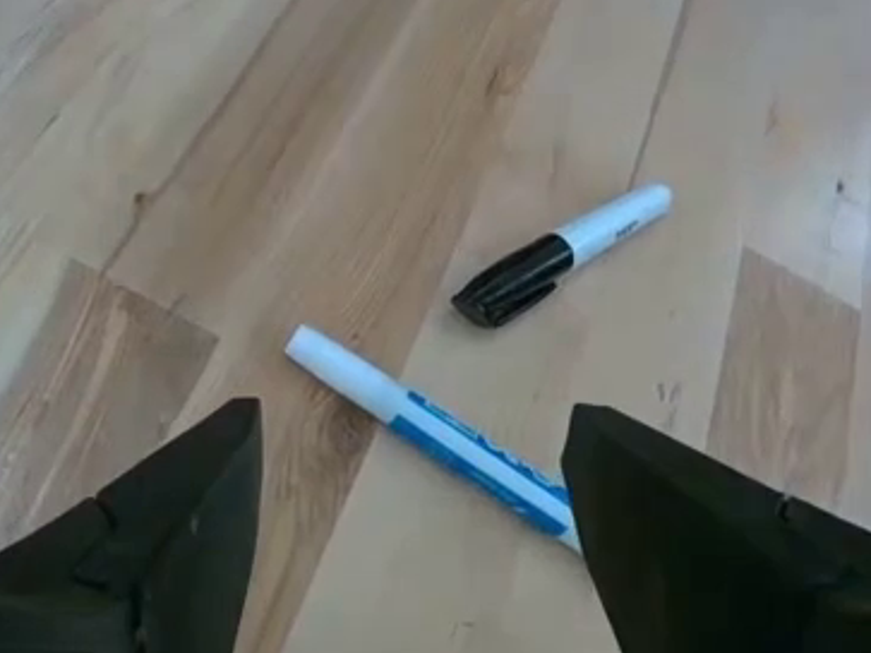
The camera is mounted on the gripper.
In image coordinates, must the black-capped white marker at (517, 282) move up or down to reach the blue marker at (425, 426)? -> down
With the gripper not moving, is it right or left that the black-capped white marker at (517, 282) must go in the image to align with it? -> left
